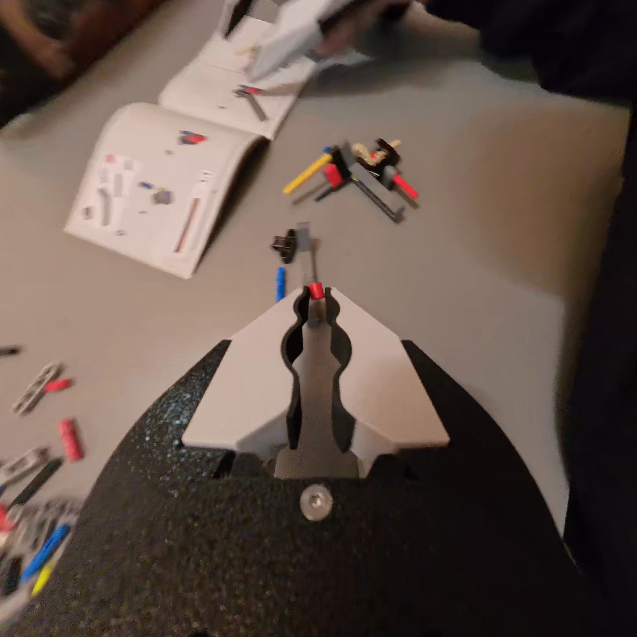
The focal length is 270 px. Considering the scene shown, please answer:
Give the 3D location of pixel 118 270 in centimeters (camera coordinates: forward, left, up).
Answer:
(18.3, 13.6, 3.3)

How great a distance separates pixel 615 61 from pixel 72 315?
16.72 inches

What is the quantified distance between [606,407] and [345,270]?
6.05 inches

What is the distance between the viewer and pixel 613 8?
184mm

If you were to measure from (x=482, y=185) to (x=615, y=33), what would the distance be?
5.44 inches

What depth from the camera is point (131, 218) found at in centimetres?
18.6

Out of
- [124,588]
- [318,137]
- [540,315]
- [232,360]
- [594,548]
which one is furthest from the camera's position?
[318,137]

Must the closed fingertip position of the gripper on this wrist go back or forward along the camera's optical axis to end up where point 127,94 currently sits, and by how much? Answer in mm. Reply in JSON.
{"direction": "forward", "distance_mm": 80}

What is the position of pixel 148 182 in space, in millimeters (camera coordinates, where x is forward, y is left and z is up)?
(187, 119, 95)

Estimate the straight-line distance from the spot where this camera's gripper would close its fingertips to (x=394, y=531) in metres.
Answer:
0.119

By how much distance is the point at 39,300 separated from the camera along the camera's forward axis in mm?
177

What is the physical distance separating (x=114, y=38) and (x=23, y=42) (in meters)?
0.076

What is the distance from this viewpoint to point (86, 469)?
0.147 meters

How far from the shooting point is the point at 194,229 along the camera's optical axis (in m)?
0.182

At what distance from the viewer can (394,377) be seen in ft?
0.269

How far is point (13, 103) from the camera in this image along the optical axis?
0.215m

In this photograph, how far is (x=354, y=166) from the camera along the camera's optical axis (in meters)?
0.191

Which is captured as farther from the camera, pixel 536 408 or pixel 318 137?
pixel 318 137

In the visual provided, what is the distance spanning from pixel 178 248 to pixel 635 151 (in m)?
0.283

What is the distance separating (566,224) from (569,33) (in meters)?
0.146

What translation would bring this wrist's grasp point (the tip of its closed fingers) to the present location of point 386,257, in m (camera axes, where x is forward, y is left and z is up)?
(0.030, -0.046, 0.027)

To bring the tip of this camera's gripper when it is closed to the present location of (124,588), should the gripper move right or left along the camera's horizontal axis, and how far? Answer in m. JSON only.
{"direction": "left", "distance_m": 0.029}

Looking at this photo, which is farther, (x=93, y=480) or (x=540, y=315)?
(x=540, y=315)

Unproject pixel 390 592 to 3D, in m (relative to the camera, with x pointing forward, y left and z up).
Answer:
(0.040, -0.011, -0.041)

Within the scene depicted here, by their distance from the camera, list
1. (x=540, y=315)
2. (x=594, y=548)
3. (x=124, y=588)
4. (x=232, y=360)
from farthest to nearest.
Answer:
(x=540, y=315)
(x=594, y=548)
(x=232, y=360)
(x=124, y=588)

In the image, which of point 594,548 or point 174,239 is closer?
point 594,548

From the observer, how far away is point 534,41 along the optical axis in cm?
21.5
